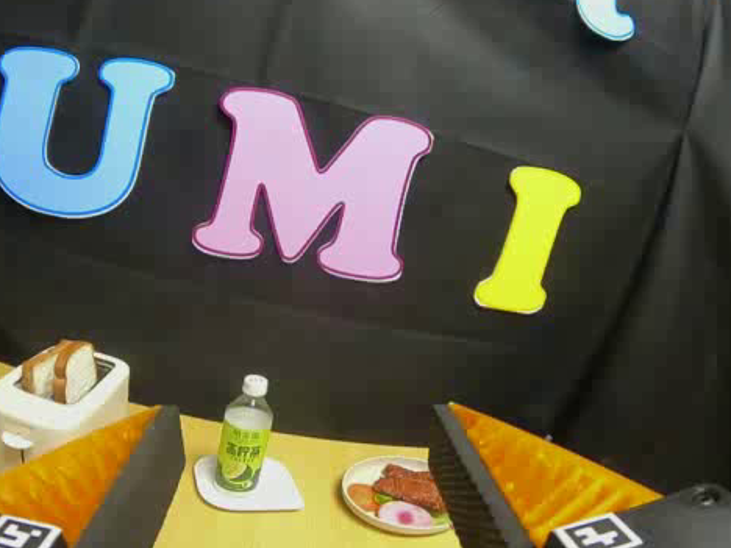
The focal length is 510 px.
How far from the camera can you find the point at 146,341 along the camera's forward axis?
855 millimetres

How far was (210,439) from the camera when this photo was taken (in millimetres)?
777

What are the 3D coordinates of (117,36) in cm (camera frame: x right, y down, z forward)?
(-43.0, -46.8, 72.7)

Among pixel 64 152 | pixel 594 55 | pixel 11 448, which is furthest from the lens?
pixel 594 55

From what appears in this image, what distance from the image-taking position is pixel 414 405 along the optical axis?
0.960 metres

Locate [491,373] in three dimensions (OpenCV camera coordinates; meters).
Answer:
(0.249, 0.230, 0.979)

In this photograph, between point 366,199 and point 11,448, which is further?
point 366,199

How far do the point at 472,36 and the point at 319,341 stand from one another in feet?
2.310

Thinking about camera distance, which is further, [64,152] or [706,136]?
[706,136]

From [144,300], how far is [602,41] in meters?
1.092

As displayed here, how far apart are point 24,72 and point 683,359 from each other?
1.451 meters

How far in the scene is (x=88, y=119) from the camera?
2.464 ft

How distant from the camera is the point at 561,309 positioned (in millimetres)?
983

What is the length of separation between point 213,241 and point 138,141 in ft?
0.777

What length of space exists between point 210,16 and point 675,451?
52.67 inches

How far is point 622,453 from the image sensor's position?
3.159ft

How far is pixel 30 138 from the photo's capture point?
2.412 feet

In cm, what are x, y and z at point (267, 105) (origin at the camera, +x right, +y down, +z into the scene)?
(-16.1, -32.2, 80.3)

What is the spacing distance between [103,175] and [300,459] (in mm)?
632

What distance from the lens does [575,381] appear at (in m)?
1.030

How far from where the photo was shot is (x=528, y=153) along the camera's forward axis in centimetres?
90.8

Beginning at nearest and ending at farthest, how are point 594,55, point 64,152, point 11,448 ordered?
point 11,448 → point 64,152 → point 594,55
